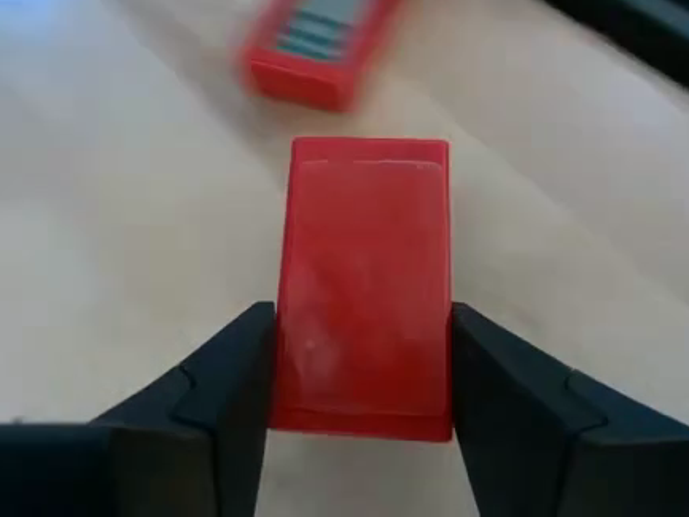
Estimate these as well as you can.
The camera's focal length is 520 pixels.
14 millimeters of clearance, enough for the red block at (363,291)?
no
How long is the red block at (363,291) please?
I'd guess 59 millimeters.
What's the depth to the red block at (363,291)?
About 99 millimeters from the camera.
